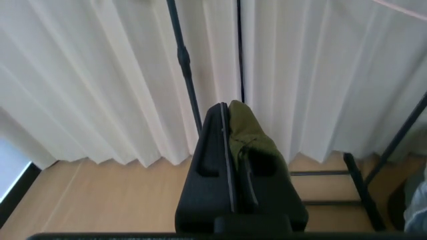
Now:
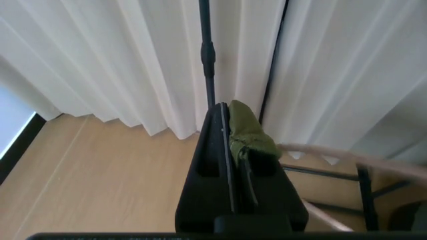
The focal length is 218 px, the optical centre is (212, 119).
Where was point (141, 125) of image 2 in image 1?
[135, 160]
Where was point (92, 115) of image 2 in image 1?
[87, 158]
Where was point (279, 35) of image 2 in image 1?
[240, 43]
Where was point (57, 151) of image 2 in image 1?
[53, 198]
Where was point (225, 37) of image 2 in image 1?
[199, 54]
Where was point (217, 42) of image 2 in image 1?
[193, 59]
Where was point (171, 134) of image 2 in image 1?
[166, 162]
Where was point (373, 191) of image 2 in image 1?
[364, 179]
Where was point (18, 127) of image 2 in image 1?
[12, 180]
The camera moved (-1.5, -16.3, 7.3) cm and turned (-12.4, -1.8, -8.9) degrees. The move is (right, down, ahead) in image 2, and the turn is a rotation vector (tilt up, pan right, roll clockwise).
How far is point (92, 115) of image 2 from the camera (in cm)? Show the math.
Match in image 1: (87, 158)
Lens distortion: small
Corrected for the turn = (87, 158) rotated by (12.4, 1.8, 8.9) degrees = (96, 92)
Shift in y = 92 − 115 = -23 px
Pixels from centre = 92 − 119 = -27 px
Depth = (focal length × move down − pixels from centre × move ahead) ÷ shift = (218 × (-16.3) − (-27) × 7.3) ÷ (-23) = (-3553.4 − (-197.1)) ÷ (-23) = -3356.3 ÷ (-23) = 145.9 cm
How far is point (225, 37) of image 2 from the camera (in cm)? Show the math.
Match in image 1: (199, 54)
Lens distortion: small
Corrected for the turn = (199, 54) rotated by (12.4, 1.8, 8.9) degrees = (220, -2)
Shift in y = -2 − 37 = -39 px
Pixels from centre = -2 − 119 = -121 px
Depth = (focal length × move down − pixels from centre × move ahead) ÷ shift = (218 × (-16.3) − (-121) × 7.3) ÷ (-39) = (-3553.4 − (-883.3)) ÷ (-39) = -2670.1 ÷ (-39) = 68.5 cm
